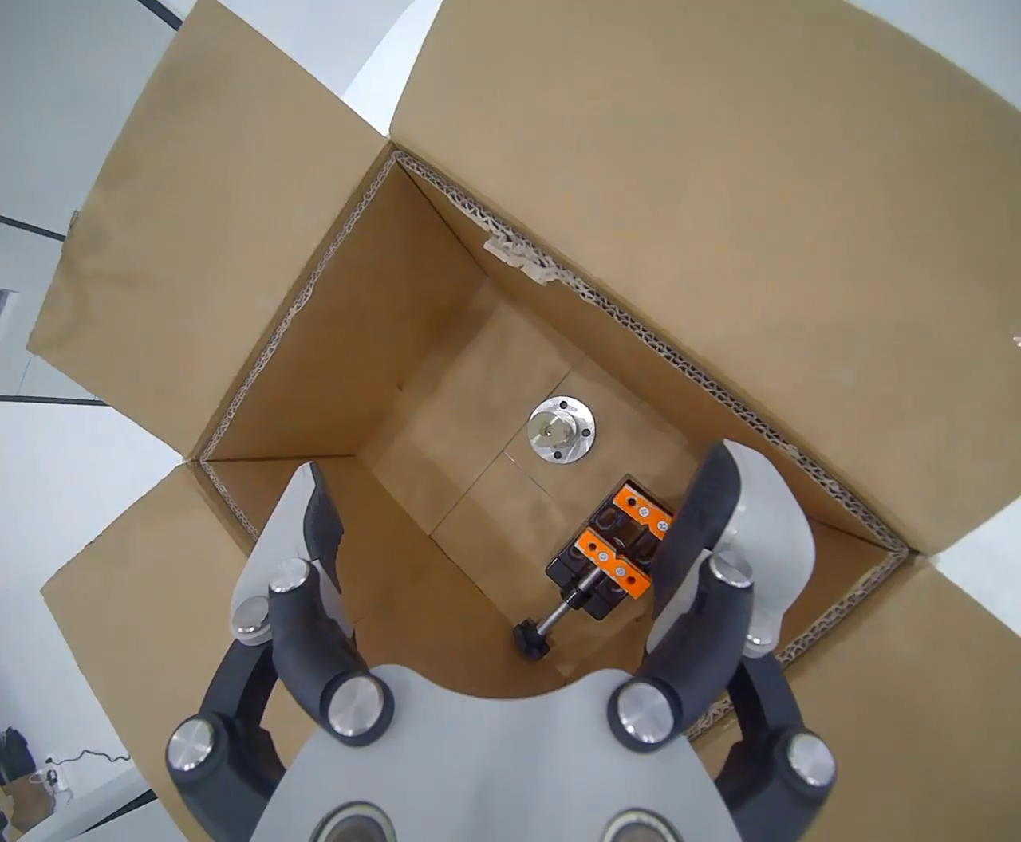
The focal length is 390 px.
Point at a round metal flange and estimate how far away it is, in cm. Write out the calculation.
Pixel: (561, 425)
Edge pixels: (526, 429), (595, 429)
Size in the image = 595 − 526 = 69 px
Actual size ≈ 5.7 cm
Depth = focal length × actual size ÷ size in the image = 390 × 5.7 ÷ 69 = 32.2 cm
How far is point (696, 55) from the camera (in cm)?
13.0
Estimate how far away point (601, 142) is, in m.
0.15
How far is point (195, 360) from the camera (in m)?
0.23
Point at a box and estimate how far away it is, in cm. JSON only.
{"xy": [743, 220], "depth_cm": 13.5}
